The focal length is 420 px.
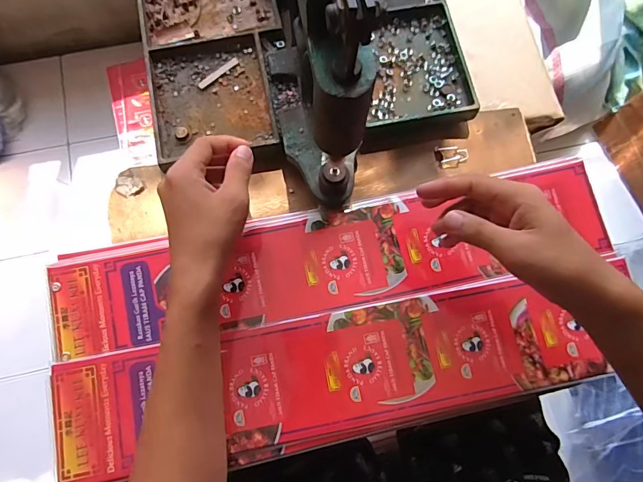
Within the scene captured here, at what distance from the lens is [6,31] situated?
1346mm

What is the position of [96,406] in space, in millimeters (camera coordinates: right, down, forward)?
(-206, 152, 376)

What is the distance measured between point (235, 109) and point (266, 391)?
30.9 cm

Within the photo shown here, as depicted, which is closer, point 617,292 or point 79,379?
point 617,292

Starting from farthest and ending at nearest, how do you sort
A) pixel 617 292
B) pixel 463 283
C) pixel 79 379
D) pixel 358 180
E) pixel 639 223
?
pixel 639 223
pixel 358 180
pixel 463 283
pixel 79 379
pixel 617 292

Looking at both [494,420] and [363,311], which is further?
[494,420]

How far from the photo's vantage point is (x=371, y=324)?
0.41m

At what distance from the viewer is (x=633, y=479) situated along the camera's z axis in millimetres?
1001

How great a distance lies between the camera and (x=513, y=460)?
46.0 centimetres

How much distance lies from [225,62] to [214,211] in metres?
0.25

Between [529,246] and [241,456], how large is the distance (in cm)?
30.4

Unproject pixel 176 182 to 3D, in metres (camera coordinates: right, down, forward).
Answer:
(-0.118, -0.047, 0.343)

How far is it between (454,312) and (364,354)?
0.10m

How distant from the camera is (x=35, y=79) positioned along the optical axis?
1.41 metres

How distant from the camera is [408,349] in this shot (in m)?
0.41

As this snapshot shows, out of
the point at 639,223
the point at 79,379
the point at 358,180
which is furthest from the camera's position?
the point at 639,223

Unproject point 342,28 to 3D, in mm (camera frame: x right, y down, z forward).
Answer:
(11, -109, 225)

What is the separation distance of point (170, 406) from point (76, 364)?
0.14 meters

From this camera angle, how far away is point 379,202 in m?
0.46

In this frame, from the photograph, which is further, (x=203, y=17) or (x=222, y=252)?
(x=203, y=17)

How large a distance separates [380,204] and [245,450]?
276 millimetres

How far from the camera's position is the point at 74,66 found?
138.5 centimetres

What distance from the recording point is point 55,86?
1.38m
